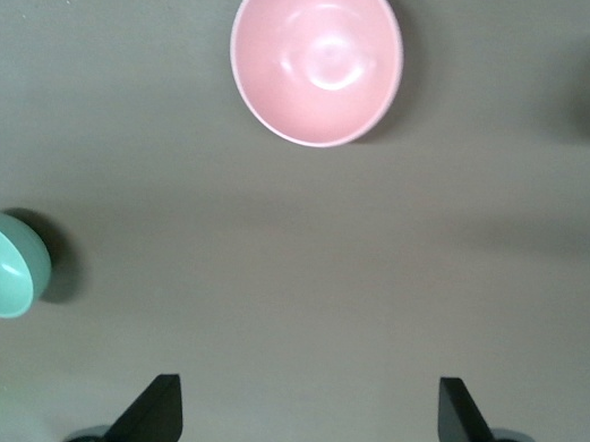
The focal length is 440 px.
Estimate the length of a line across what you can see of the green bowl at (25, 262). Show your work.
Actual size ≈ 12.0 cm
Edge pixels: (14, 218), (14, 316)
Size in pixels = 316 - 218 = 98 px
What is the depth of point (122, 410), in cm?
63.8
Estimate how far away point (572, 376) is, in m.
0.46
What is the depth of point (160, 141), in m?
0.45
